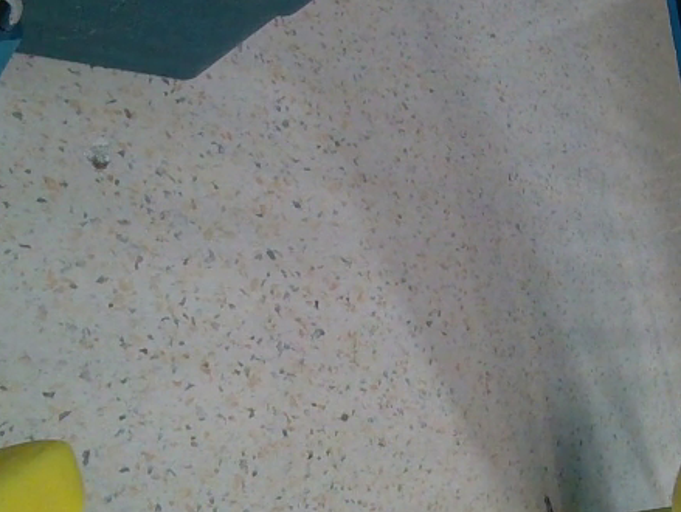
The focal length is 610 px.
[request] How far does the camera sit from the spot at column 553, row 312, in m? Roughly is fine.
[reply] Approx. 0.38m.
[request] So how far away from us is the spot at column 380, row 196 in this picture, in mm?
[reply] Approx. 291mm.
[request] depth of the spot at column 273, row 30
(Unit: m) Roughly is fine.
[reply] Approx. 0.26m.
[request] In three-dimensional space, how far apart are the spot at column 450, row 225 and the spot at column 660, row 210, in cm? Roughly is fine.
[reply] Approx. 33cm.
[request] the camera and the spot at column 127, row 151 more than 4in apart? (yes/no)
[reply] Yes.
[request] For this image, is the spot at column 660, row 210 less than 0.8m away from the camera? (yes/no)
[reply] Yes.
